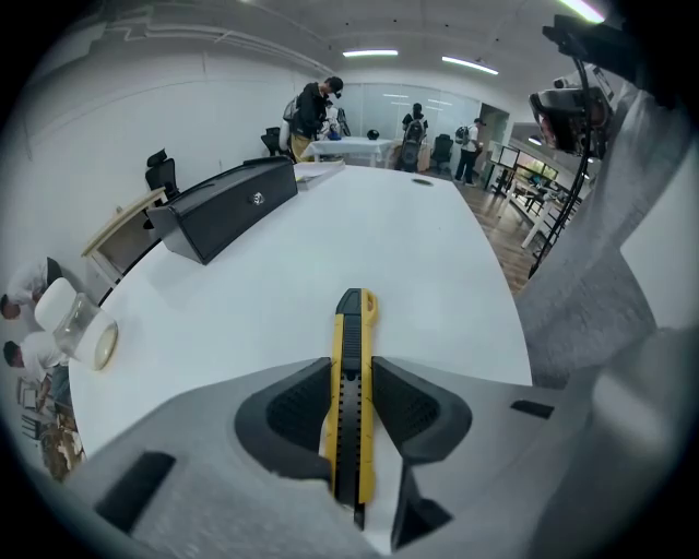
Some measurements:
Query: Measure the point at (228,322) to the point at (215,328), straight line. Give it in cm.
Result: 1.4
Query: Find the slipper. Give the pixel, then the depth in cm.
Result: no slipper in view
